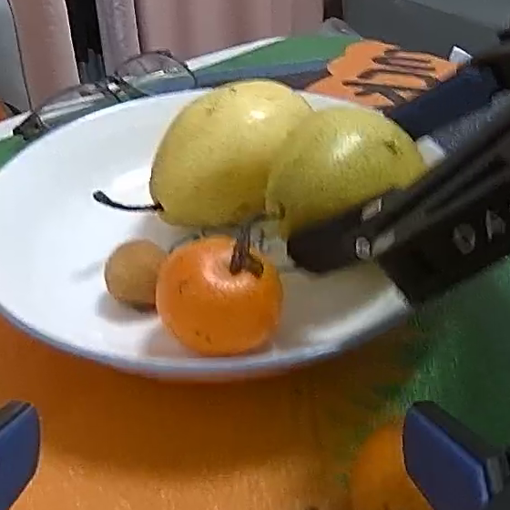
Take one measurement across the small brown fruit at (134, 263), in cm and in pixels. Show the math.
Actual size ≈ 2.5 cm
Endpoints: (125, 304), (140, 238)
Size in pixels = √((140 - 125)² + (304 - 238)²) = 68 px
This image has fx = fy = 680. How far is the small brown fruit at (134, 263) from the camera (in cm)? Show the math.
Depth = focal length · actual size / size in pixels = 680 · 2.5 / 68 = 25.0 cm
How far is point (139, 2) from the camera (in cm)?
162.8
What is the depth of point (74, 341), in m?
0.20
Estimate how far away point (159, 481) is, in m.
0.20
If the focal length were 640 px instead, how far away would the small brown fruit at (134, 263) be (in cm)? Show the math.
Depth = focal length · actual size / size in pixels = 640 · 2.5 / 68 = 23.5 cm
